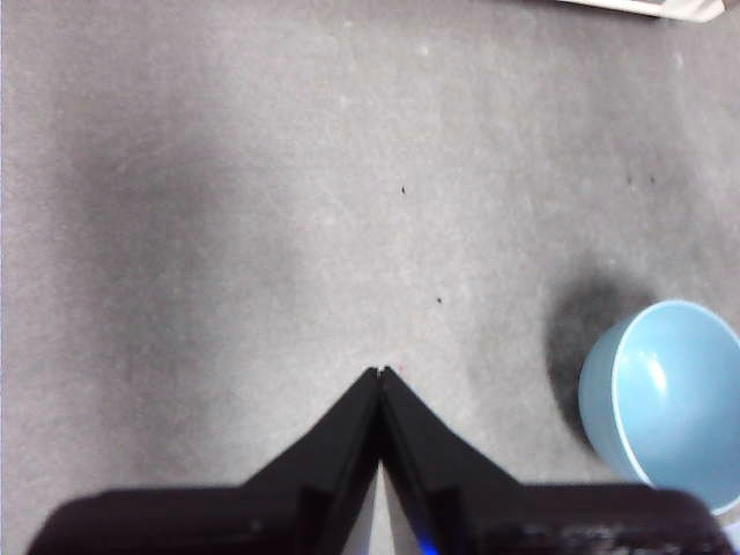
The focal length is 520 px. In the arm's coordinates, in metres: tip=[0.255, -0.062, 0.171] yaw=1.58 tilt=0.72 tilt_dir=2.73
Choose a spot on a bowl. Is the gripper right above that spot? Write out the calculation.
Bowl: pixel (659, 386)
Where the gripper would land: (274, 422)
Error right in the picture ~ 0.265 m
Error up in the picture ~ 0.025 m
Picture right, in the arm's axes = (cos(yaw), sin(yaw)) = (cos(1.58), sin(1.58)) = (-0.009, 1.000)
Picture up, in the arm's axes = (-sin(yaw), cos(yaw)) = (-1.000, -0.009)
Move = error right * picture right + error up * picture up = 0.265 * (-0.009, 1.000) + 0.025 * (-1.000, -0.009) = (-0.027, 0.265) m
Goal = tip + move = (0.255, -0.062) + (-0.027, 0.265) = (0.228, 0.203) m
Distance to move = sqrt((-0.027)**2 + 0.265**2) = 0.266 m
Lined up (within 0.02 m)? 0.266 >= 0.02, so no
